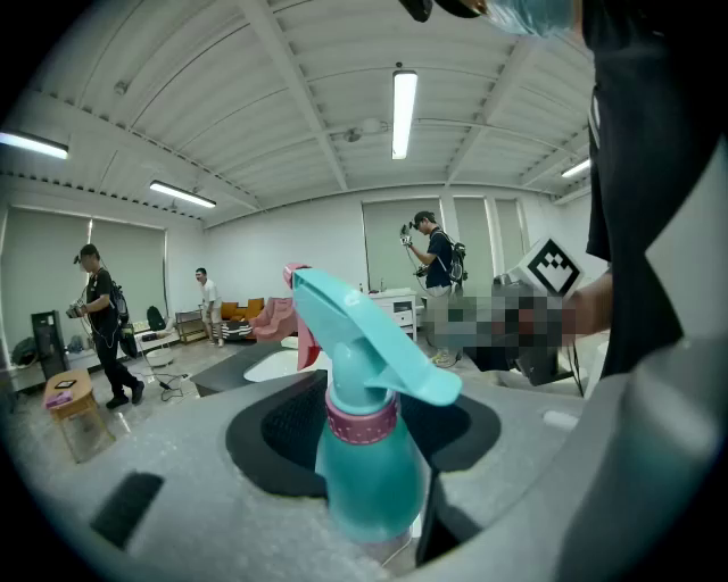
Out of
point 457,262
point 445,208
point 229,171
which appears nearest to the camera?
point 457,262

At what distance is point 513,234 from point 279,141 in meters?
4.493

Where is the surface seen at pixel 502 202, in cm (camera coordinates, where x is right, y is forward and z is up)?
(296.2, 288.2, 184.8)

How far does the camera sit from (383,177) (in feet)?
9.267

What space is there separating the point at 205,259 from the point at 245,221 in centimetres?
157.2

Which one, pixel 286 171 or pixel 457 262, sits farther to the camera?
pixel 286 171

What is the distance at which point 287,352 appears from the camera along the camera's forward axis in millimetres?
724

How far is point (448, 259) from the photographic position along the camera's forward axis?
1602 millimetres

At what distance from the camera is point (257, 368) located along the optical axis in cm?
57.4

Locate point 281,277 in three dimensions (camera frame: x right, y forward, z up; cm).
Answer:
(-168.0, 328.8, 21.7)

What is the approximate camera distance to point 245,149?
5.312 feet

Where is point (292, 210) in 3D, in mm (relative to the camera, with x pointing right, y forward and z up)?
(-1474, 3225, 1610)

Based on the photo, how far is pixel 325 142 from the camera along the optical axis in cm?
166.1

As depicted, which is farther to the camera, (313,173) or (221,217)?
(221,217)

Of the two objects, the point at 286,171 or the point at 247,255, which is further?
the point at 247,255

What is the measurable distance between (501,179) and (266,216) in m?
4.939

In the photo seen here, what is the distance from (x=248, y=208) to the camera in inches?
122.98

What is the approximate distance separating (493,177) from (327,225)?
136.24 inches

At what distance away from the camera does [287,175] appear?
8.111 feet

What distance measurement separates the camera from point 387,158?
2.335 meters

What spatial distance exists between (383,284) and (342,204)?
1.772m

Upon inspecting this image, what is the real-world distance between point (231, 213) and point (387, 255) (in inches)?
143.42

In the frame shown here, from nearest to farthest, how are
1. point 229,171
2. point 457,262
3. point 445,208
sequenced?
point 457,262 → point 229,171 → point 445,208
